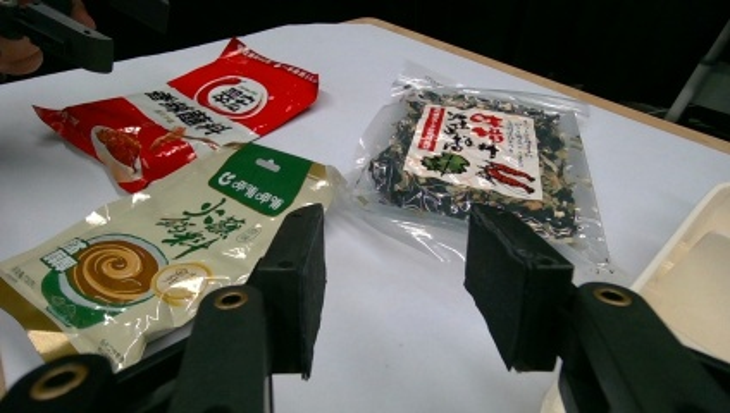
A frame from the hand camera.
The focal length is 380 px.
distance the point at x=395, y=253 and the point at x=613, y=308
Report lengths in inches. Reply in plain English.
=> The 3D distance between the point at x=395, y=253 and the point at x=613, y=308 comes to 6.9 inches.
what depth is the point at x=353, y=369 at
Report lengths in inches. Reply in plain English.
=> The point at x=353, y=369 is at a depth of 7.1 inches.
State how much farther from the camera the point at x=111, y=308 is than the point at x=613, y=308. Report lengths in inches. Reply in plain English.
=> The distance from the camera to the point at x=111, y=308 minus the distance to the point at x=613, y=308 comes out to 4.7 inches.
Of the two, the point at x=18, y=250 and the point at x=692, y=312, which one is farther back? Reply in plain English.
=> Checking the point at x=18, y=250 against the point at x=692, y=312, the farther from the camera turns out to be the point at x=18, y=250.
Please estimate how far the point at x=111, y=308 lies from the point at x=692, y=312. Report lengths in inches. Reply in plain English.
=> The Euclidean distance from the point at x=111, y=308 to the point at x=692, y=312 measures 11.4 inches.
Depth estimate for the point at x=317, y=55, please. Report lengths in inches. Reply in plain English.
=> The camera sees the point at x=317, y=55 at a depth of 19.1 inches.
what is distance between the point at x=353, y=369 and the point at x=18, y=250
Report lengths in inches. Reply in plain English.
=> The 3D distance between the point at x=353, y=369 and the point at x=18, y=250 comes to 8.7 inches.
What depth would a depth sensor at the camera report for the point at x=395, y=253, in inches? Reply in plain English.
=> Seen from the camera, the point at x=395, y=253 lies at a depth of 9.3 inches.
